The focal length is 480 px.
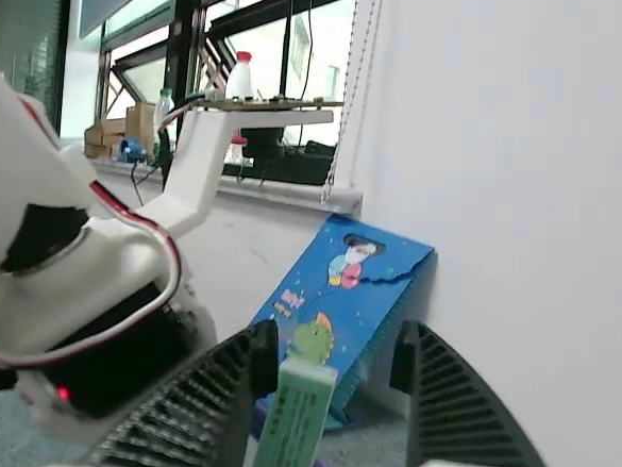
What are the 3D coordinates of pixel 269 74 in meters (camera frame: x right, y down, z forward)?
(-0.108, -0.414, 1.263)

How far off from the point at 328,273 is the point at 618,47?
0.385 metres

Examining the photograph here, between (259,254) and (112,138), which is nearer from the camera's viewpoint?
(259,254)

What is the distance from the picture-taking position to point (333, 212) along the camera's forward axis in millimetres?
658

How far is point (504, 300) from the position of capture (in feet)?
1.609

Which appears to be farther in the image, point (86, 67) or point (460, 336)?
point (86, 67)

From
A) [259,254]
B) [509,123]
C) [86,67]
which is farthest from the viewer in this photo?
[86,67]

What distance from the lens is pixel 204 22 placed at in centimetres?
151.8

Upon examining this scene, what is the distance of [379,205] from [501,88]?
0.657 ft

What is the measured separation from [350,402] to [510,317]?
0.762 ft

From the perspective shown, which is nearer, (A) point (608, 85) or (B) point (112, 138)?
(A) point (608, 85)

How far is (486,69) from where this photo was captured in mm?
526

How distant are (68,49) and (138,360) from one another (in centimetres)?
265.5

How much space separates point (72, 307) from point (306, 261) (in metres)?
0.524

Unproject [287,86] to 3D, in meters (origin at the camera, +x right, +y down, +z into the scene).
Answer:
(-0.056, -0.354, 1.163)

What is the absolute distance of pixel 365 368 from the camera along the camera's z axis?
0.534m

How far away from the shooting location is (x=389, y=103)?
0.626m

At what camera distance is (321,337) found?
565 mm

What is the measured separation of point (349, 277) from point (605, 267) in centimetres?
27.4

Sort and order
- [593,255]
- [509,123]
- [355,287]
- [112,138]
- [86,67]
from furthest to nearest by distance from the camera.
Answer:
[86,67], [112,138], [355,287], [509,123], [593,255]

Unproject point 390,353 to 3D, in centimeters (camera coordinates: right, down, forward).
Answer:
(9.9, 15.0, 59.5)

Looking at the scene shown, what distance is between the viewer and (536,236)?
47.0 cm

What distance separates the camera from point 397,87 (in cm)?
61.9
